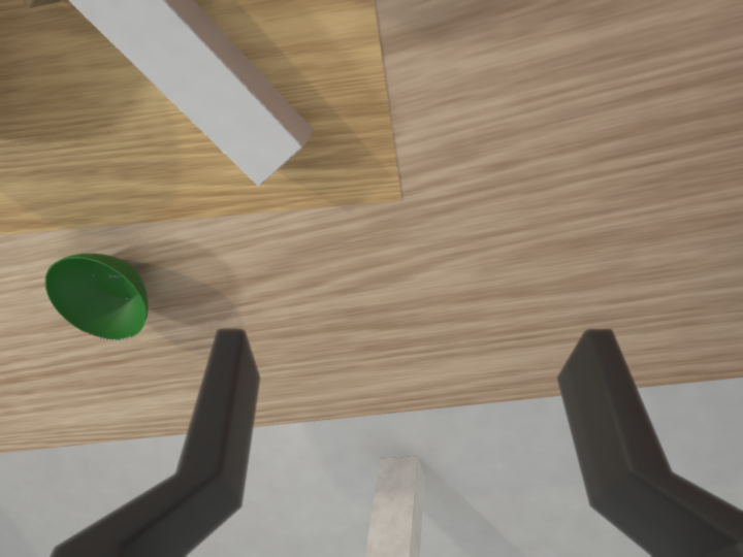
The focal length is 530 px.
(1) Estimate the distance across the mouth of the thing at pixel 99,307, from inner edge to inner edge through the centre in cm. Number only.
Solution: 8.6
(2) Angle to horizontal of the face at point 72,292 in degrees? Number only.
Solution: 58
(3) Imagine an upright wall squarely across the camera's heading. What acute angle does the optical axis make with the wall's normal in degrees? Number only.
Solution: 55
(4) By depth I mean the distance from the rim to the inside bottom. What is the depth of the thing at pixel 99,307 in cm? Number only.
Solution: 3.5
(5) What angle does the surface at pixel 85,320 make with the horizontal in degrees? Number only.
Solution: 67
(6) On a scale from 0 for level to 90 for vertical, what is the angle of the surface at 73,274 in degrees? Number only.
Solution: 54
